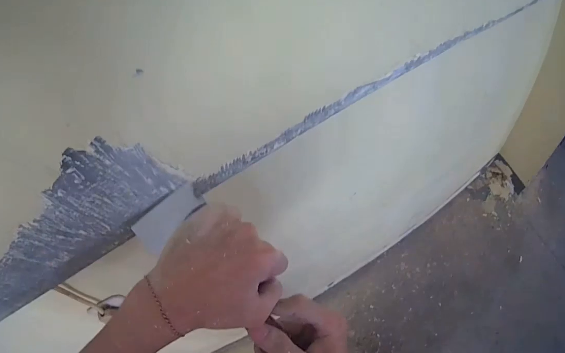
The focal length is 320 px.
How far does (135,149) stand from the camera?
194 millimetres

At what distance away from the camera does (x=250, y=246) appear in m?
0.213

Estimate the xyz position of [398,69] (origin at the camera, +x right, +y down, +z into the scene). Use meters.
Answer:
(0.119, -0.107, 0.293)

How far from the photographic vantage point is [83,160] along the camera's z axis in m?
0.174

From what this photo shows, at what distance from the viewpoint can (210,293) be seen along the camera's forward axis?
20.2 cm

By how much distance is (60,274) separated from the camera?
0.233m

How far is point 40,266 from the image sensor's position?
0.690ft

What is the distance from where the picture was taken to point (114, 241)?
0.805ft

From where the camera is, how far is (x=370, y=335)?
49.33 inches

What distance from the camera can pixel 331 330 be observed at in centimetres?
24.6

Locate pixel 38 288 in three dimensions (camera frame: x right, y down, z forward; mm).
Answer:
(-234, 108, 228)

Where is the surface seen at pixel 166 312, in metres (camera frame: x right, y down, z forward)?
(-0.078, 0.094, 0.196)
